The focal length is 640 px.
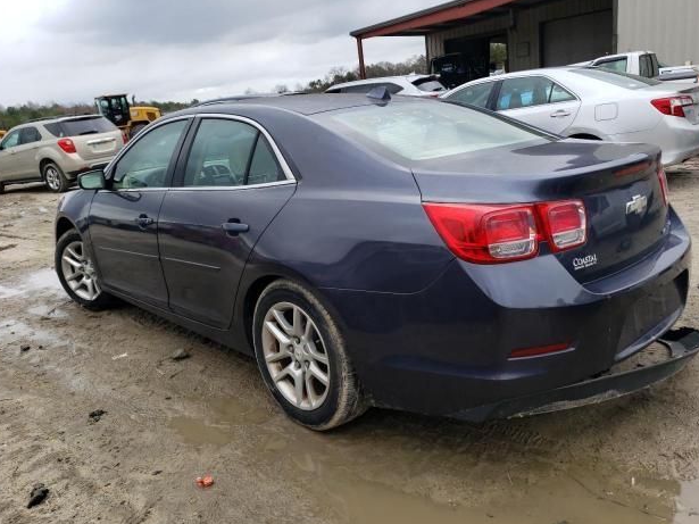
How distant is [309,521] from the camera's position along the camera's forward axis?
7.90 feet

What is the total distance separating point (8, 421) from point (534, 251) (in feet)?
9.29

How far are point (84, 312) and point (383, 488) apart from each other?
11.3ft

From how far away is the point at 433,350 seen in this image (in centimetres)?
240

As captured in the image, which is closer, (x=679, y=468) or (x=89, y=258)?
(x=679, y=468)

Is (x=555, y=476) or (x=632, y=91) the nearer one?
(x=555, y=476)

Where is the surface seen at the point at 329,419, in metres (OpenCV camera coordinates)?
(-0.09, 0.71, 2.85)

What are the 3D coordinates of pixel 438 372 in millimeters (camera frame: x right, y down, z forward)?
(337, 419, 2419)

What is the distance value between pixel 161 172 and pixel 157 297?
762 millimetres

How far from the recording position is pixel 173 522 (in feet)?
8.08

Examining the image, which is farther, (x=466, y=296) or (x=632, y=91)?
(x=632, y=91)

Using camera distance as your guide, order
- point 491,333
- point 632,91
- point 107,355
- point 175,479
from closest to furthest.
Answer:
point 491,333 < point 175,479 < point 107,355 < point 632,91

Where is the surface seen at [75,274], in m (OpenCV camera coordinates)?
(-2.20, 0.10, 5.09)

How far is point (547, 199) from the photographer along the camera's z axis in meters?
2.30

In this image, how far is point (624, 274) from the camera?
249 cm

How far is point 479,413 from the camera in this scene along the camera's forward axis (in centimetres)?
239

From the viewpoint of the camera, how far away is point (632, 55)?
11.8 metres

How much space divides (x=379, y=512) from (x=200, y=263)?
160 centimetres

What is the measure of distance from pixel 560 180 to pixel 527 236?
0.86 ft

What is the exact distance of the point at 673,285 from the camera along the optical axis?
280 cm

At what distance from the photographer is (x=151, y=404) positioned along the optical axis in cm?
345

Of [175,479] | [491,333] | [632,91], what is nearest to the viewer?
[491,333]

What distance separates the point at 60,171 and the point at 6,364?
10635 mm
